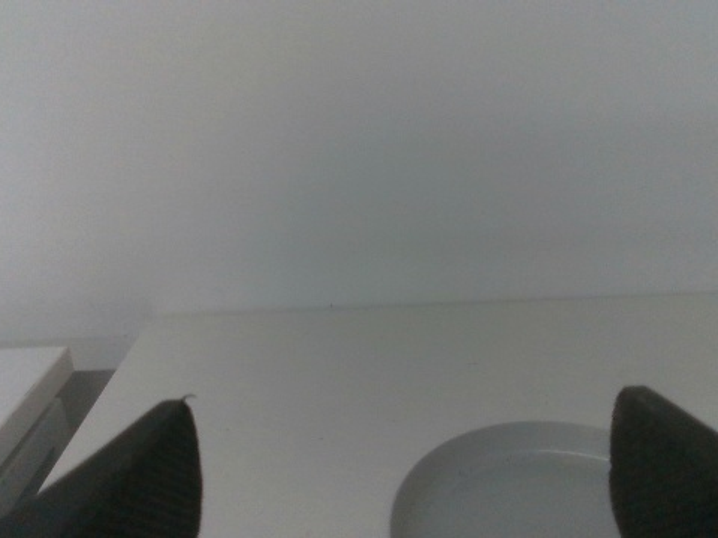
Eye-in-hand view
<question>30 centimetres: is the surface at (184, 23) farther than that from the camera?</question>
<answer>yes</answer>
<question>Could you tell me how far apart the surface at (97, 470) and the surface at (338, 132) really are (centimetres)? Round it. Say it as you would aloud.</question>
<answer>fifty-two centimetres</answer>
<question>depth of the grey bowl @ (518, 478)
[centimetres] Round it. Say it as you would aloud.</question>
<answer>forty-one centimetres</answer>
